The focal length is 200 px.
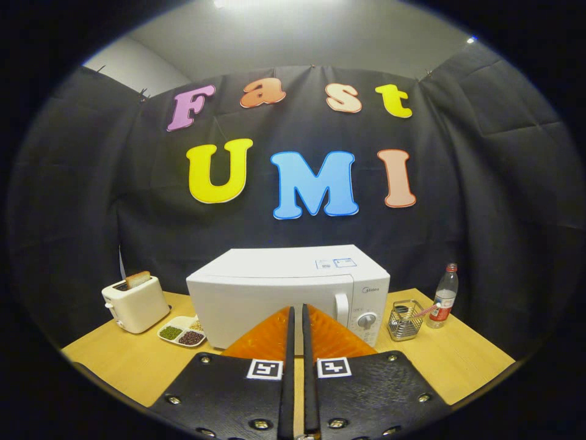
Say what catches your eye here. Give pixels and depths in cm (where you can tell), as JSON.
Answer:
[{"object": "plastic bottle", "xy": [444, 296], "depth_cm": 34.8}, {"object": "white toaster", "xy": [136, 303]}, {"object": "vertical handle", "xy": [342, 308], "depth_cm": 29.7}, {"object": "wooden table", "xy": [129, 360]}, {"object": "wire basket", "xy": [404, 321]}, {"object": "white microwave", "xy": [280, 293], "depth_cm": 32.1}]

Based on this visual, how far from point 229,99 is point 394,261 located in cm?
115.4

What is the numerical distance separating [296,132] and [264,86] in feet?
1.263

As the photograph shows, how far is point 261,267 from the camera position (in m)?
0.399

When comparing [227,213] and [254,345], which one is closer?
[254,345]

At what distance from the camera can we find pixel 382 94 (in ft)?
2.476

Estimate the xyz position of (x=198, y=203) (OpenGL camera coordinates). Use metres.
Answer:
(-0.407, 0.083, -0.790)

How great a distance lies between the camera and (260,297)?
0.325 meters

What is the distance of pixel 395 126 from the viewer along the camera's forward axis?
75.2cm

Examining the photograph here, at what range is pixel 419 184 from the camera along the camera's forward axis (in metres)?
0.728

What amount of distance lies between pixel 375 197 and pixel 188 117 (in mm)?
998

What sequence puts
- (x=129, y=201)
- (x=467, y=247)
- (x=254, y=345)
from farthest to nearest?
1. (x=129, y=201)
2. (x=467, y=247)
3. (x=254, y=345)

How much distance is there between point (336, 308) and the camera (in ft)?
1.005

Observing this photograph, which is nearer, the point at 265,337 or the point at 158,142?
the point at 265,337

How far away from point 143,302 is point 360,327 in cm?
60.3

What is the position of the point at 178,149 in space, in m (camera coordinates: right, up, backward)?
(-0.546, 0.390, -0.786)

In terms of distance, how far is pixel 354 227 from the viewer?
76.8 centimetres

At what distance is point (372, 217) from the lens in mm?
759
